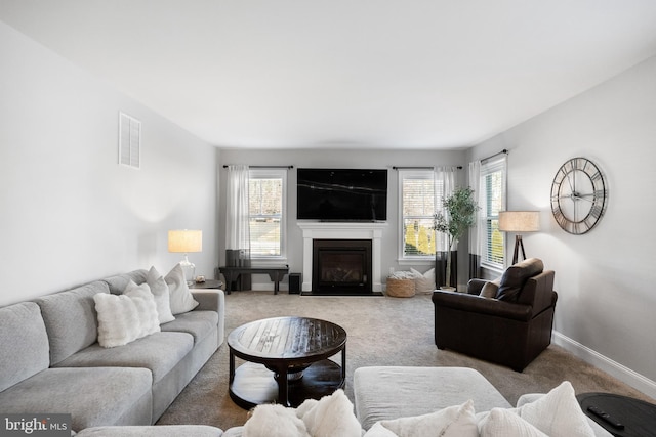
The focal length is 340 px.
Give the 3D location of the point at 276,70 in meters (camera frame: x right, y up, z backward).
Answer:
(-0.44, 1.28, -2.90)

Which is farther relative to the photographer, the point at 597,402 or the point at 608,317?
the point at 608,317

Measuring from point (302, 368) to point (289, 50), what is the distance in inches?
96.2

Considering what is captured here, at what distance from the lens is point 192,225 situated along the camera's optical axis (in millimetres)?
5055

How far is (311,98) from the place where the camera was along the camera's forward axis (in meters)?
3.57

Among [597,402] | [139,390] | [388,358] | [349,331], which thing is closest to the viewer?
[597,402]

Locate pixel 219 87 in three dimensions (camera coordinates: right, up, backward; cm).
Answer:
(-105, 127, -328)

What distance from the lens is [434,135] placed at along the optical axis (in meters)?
5.14

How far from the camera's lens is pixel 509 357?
301 cm

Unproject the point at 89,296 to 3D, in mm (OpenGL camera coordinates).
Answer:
(-1754, -573, -2486)

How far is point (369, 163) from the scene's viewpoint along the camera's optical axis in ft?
20.5

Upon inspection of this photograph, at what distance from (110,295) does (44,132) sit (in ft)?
4.24

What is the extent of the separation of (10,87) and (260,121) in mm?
2524

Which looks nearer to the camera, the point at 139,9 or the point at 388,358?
the point at 139,9

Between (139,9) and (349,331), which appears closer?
(139,9)

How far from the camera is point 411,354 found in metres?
3.35

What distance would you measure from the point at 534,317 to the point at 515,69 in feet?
7.16

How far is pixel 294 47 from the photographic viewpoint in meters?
2.52

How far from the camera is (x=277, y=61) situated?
2750mm

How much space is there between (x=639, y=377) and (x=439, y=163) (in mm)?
4252

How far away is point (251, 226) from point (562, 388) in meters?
5.59

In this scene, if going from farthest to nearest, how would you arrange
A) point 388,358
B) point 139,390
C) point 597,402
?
point 388,358 > point 139,390 > point 597,402

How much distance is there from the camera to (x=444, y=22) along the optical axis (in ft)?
7.07
